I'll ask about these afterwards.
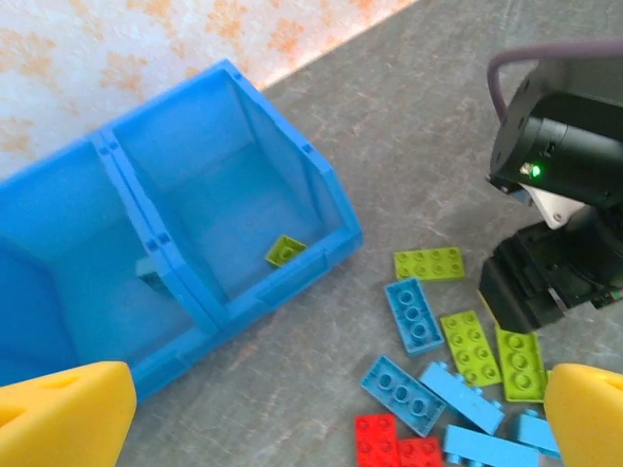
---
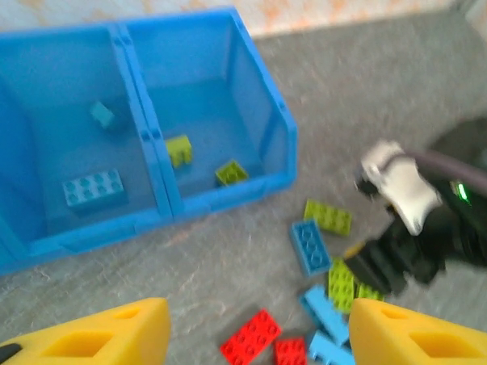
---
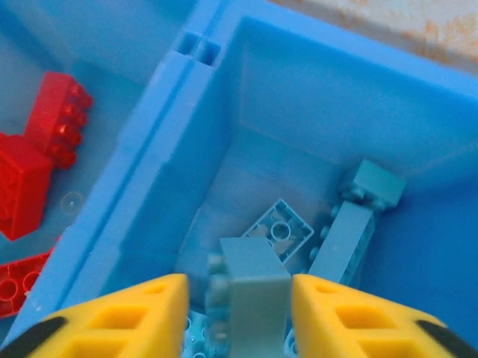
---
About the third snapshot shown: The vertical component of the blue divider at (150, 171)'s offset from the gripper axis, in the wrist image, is 2.5cm up.
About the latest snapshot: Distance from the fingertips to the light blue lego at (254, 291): 0.6cm.
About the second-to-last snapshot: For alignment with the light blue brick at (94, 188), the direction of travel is left.
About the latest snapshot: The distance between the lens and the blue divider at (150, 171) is 11.4cm.
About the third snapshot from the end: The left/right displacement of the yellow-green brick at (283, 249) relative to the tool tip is 5.5cm left.
